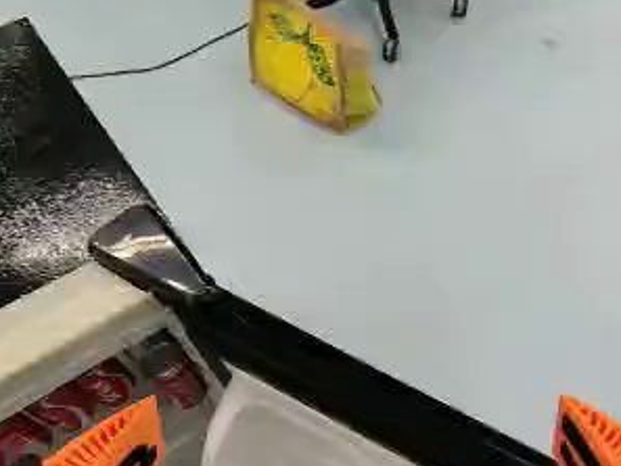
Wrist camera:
| point (82, 258) depth from viewpoint | 35.2 cm. |
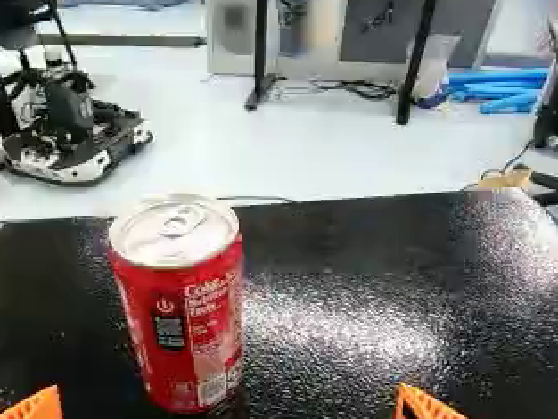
| point (464, 13) depth from viewpoint | 292.1 cm. |
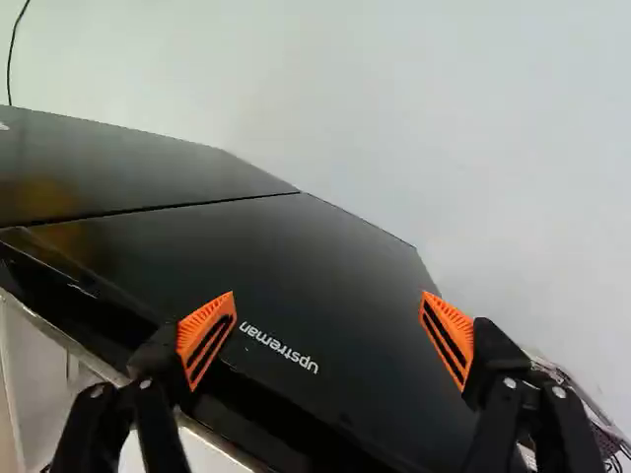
| point (184, 369) depth from viewpoint | 11.8 cm. |
